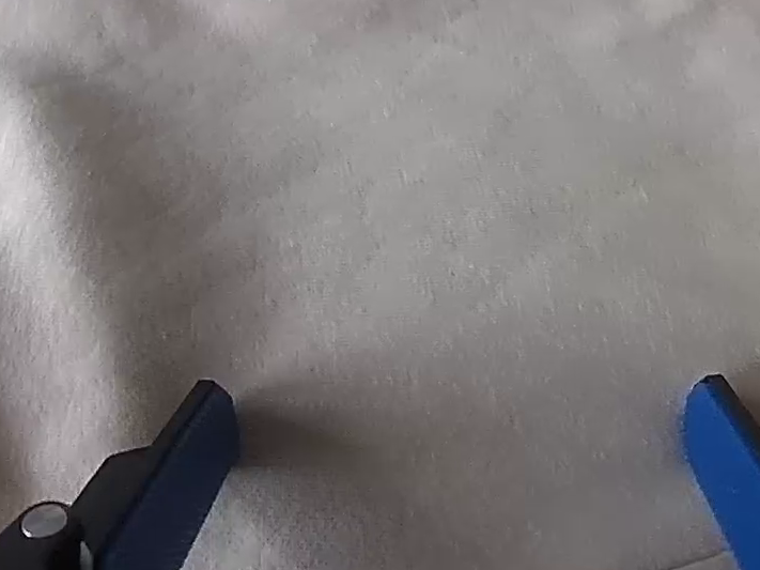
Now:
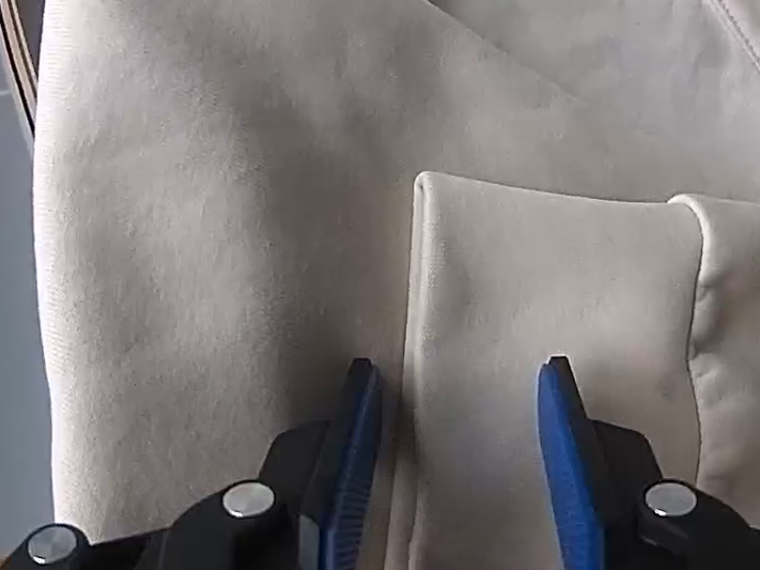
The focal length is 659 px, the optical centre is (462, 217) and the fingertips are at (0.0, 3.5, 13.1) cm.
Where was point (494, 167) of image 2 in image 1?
[246, 36]
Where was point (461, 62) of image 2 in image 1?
out of view
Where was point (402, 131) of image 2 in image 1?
[158, 47]
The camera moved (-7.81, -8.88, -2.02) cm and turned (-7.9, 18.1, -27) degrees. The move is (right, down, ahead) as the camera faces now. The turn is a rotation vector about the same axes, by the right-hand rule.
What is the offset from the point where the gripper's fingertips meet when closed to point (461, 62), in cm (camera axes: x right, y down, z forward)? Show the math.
In image 1: out of view, so can't triangulate
Estimated depth ≈ 15.1 cm
Right of the camera = (x - centre x) × depth / focal length = (461 - 462) × 15.1 / 659 = 0.0 cm
Down from the camera = (y - centre y) × depth / focal length = (62 - 217) × 15.1 / 659 = -3.6 cm
From the fingertips = (right, down, depth) - fingertips = (0.0, -3.6, 15.1) - (0.0, 3.5, 13.1) = (0.0, -7.1, 2.0) cm
Would the fingertips close on that exact spot? no
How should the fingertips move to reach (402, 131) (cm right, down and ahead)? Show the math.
In image 1: (158, 47)
Lens distortion: too large to triangulate
Estimated depth ≈ 14.0 cm
Right of the camera = (x - centre x) × depth / focal length = (402 - 462) × 14.0 / 659 = -1.3 cm
Down from the camera = (y - centre y) × depth / focal length = (131 - 217) × 14.0 / 659 = -1.8 cm
From the fingertips = (right, down, depth) - fingertips = (-1.3, -1.8, 14.0) - (0.0, 3.5, 13.1) = (-1.3, -5.3, 0.9) cm
Would the fingertips close on that exact spot? no
